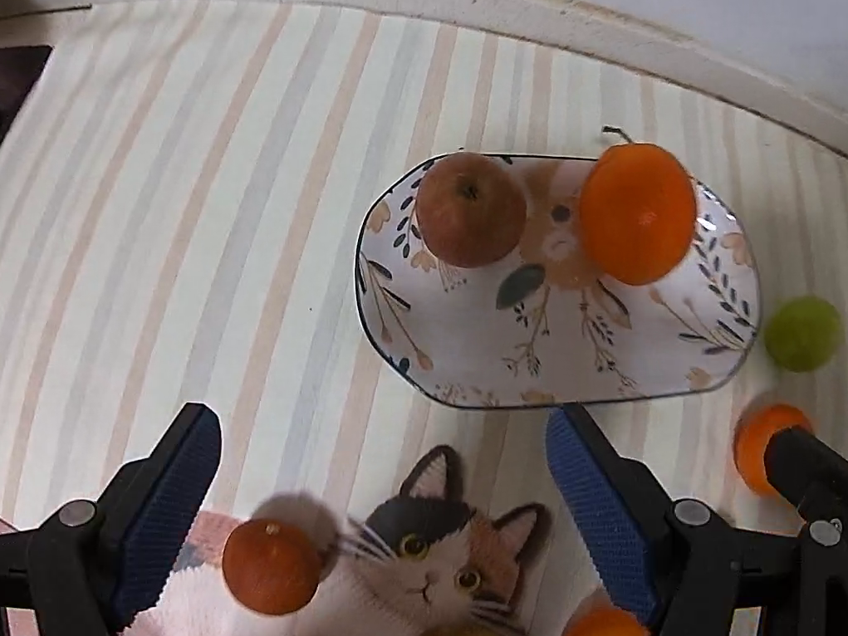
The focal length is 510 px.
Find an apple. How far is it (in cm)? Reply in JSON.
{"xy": [471, 203], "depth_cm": 26.2}
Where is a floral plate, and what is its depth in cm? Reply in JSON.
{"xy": [536, 327], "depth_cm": 30.1}
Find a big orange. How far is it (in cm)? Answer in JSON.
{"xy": [637, 199], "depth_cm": 25.0}
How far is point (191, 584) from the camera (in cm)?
25.4
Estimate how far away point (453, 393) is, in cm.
27.1
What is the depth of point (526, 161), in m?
0.316
